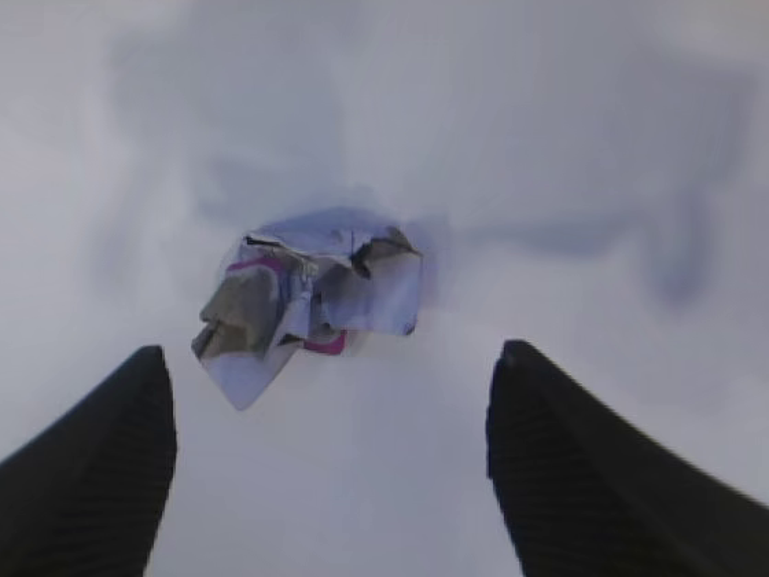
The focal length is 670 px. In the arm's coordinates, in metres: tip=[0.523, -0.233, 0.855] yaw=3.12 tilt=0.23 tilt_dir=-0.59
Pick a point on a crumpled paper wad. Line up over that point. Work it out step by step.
Crumpled paper wad: pixel (304, 304)
Going straight down, the gripper lands at: (354, 278)
Gap right in the picture ≈ -0.011 m
Gap up in the picture ≈ -0.004 m
Picture right, in the arm's axes = (cos(yaw), sin(yaw)) = (cos(3.12), sin(3.12)) = (-1.000, 0.022)
Picture up, in the arm's axes = (-sin(yaw), cos(yaw)) = (-0.022, -1.000)
Move = gap right · picture right + gap up · picture up = -0.011 · (-1.000, 0.022) + (-0.004) · (-0.022, -1.000) = (0.011, 0.004) m
New position = tip + move = (0.523, -0.233) + (0.011, 0.004) = (0.534, -0.229) m
Length of the move = √(0.011² + 0.004²) = 0.012 m
Lined up already (within 0.02 m)? 0.012 < 0.02, so yes
